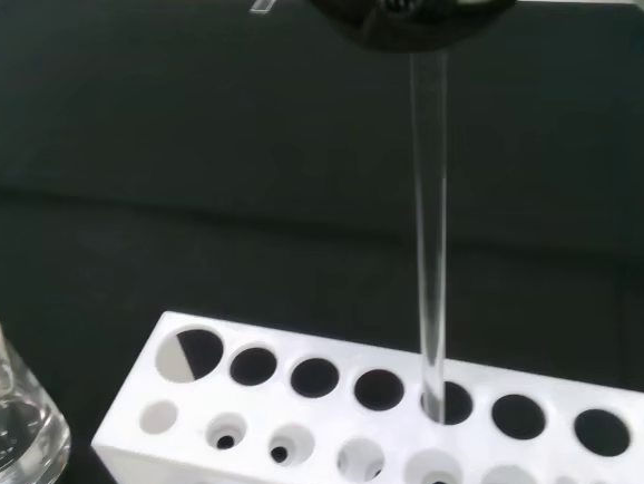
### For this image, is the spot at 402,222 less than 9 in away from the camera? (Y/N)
N

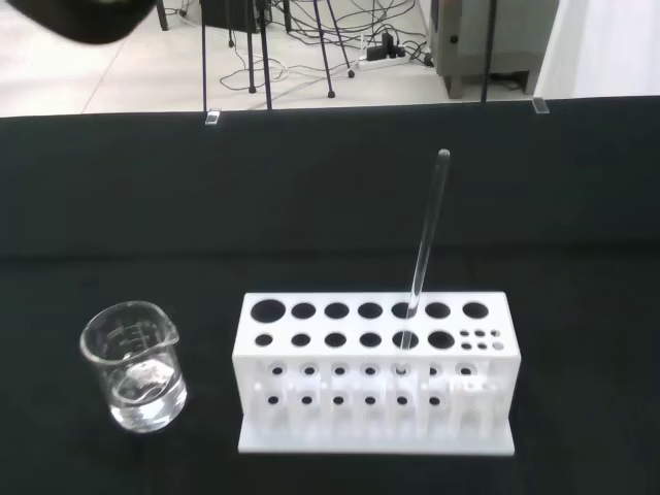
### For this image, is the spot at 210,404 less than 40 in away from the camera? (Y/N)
Y

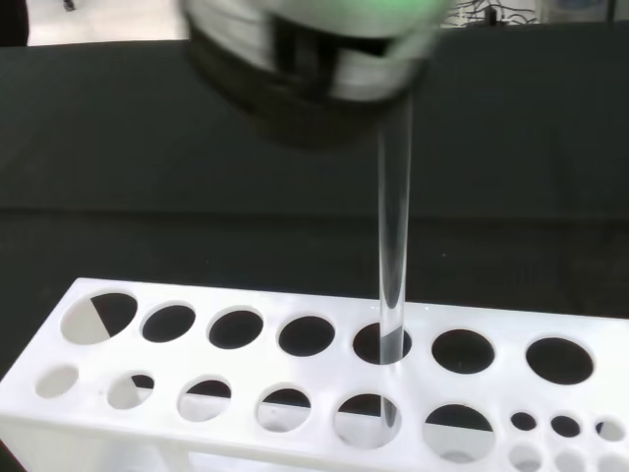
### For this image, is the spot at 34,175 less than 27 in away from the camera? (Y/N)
Y

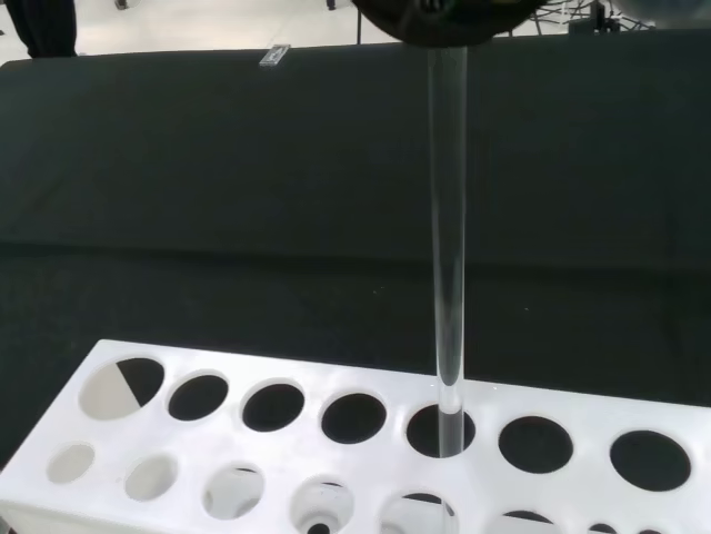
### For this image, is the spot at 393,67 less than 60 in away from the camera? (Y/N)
Y

